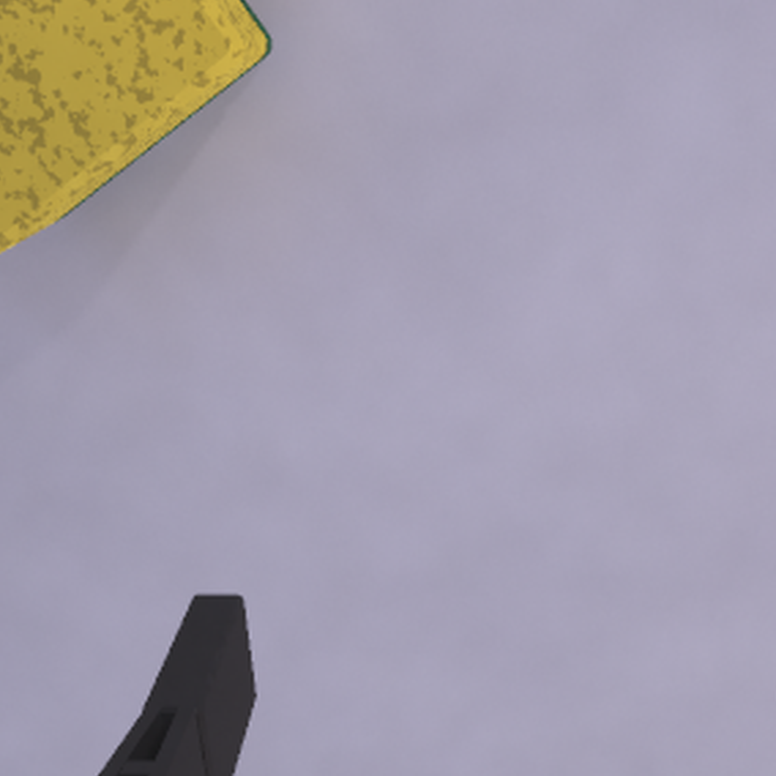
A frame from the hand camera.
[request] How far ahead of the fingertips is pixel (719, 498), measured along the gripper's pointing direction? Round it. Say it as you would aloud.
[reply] four inches
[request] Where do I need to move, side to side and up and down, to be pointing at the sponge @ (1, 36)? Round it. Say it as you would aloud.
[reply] three inches left, three inches up
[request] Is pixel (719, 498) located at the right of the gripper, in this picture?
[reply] yes
